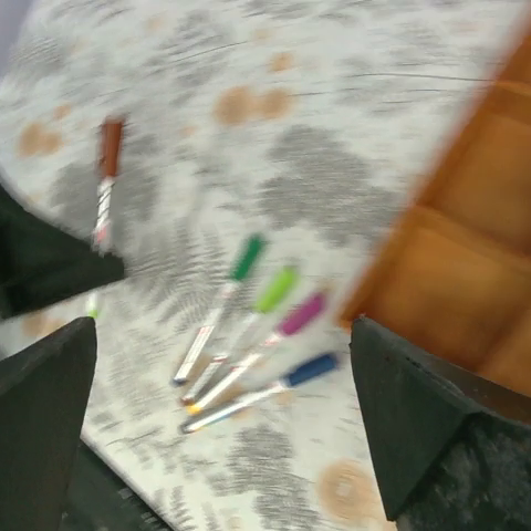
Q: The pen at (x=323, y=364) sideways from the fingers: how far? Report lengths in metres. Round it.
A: Maybe 0.07 m right.
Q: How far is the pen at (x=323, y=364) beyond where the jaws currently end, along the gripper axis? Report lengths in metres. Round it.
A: That'd be 0.08 m.
